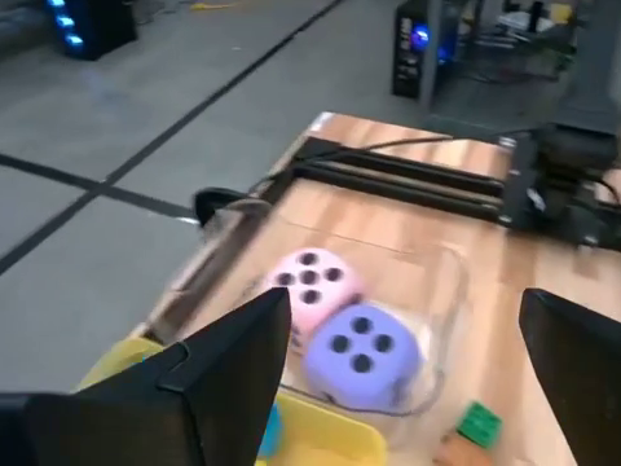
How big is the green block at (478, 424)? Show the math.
Physical size: about 3.2 cm
Opposite edges: (465, 415), (497, 436)
Size in the image = sqrt((497 - 465)^2 + (436 - 415)^2) = 38 px
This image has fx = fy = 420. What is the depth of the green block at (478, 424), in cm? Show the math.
Distance = focal length * physical size / size in the image = 420 * 3.2 / 38 = 35.4 cm
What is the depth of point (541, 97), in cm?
226.2
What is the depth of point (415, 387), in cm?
40.9
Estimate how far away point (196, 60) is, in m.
2.798
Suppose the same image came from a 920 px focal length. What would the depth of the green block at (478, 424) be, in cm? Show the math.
Distance = focal length * physical size / size in the image = 920 * 3.2 / 38 = 77.5 cm
